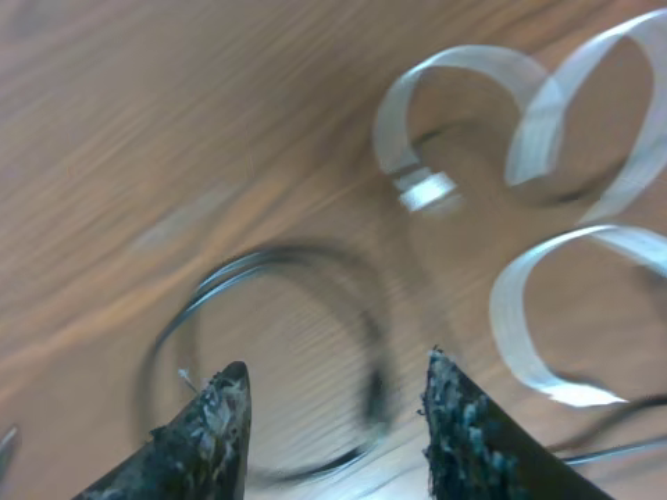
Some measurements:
> What's the extra depth of the point at 125,375 beyond the point at 569,411?
A) 4.5 cm
B) 7.1 cm
A
> Tell me the distance from the camera to the point at 363,242.
A) 28.7 cm
B) 60.2 cm
A
> Are the camera and the point at 549,388 less than 20 cm apart?
A) Yes
B) No
B
> which one closer to camera, the point at 91,432 or the point at 587,350?
A) the point at 91,432
B) the point at 587,350
B
